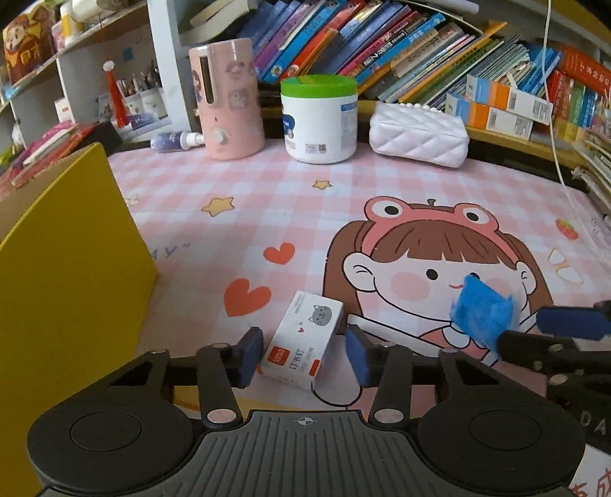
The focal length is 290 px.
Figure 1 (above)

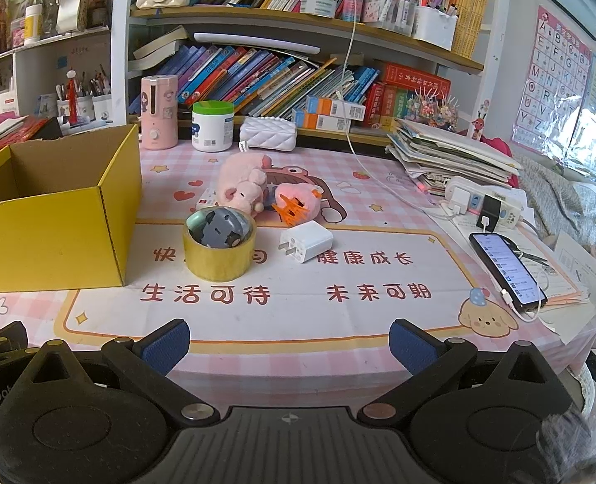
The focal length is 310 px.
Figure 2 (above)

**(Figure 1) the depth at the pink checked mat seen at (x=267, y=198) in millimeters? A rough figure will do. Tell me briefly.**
The camera is 284 mm from the pink checked mat seen at (x=267, y=198).

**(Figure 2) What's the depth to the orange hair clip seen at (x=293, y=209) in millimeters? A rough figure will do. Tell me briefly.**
The depth is 407 mm.

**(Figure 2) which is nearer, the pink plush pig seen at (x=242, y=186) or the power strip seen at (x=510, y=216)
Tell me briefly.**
Should be the pink plush pig.

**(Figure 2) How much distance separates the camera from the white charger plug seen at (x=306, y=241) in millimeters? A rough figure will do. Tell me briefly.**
371 mm, roughly.

